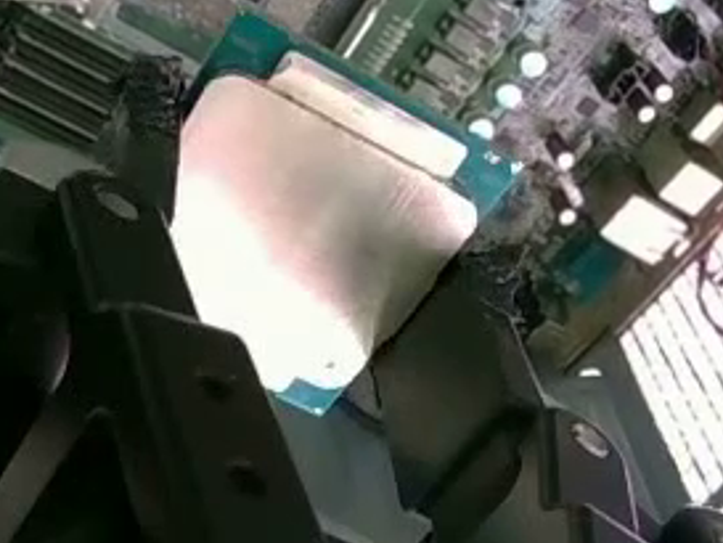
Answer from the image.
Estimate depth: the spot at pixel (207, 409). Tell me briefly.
Looking through the camera, the spot at pixel (207, 409) is about 81 mm away.
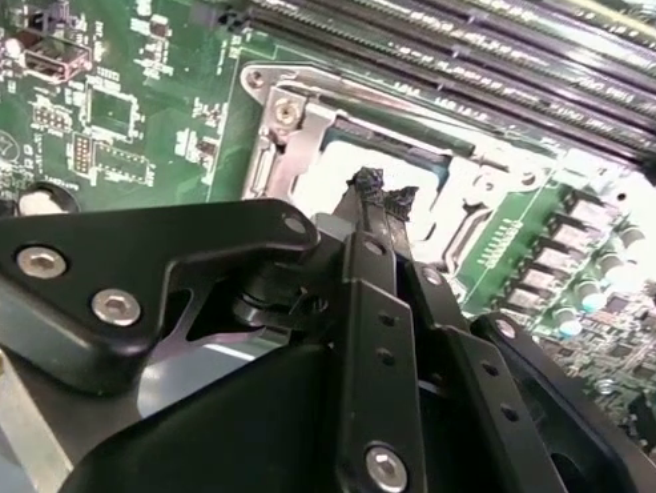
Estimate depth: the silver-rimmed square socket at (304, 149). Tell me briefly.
Looking through the camera, the silver-rimmed square socket at (304, 149) is about 171 mm away.
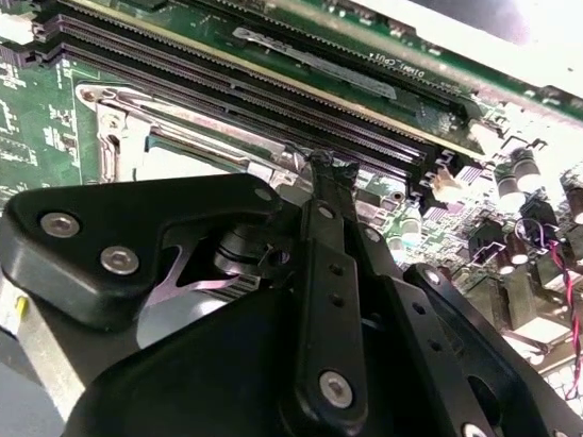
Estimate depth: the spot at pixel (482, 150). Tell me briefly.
Looking through the camera, the spot at pixel (482, 150) is about 113 mm away.
